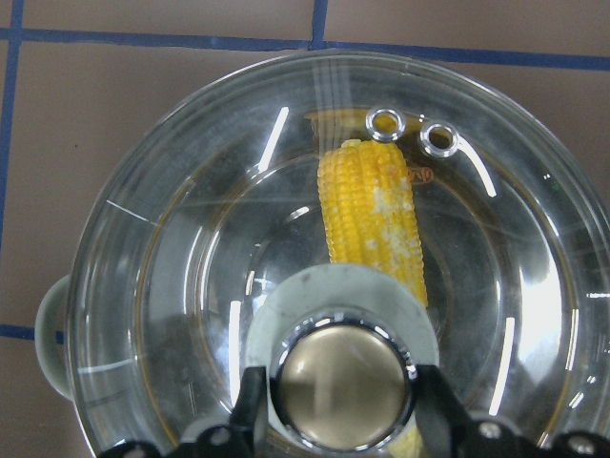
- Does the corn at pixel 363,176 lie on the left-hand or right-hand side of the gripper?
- Right.
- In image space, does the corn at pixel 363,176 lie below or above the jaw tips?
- Above.
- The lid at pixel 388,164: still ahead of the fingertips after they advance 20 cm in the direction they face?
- No.
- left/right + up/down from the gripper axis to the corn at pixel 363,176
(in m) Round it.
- Right: 0.02 m / up: 0.08 m.
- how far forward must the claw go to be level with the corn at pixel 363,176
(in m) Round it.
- 0.08 m.
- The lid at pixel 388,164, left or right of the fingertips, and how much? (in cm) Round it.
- Right: 3 cm.
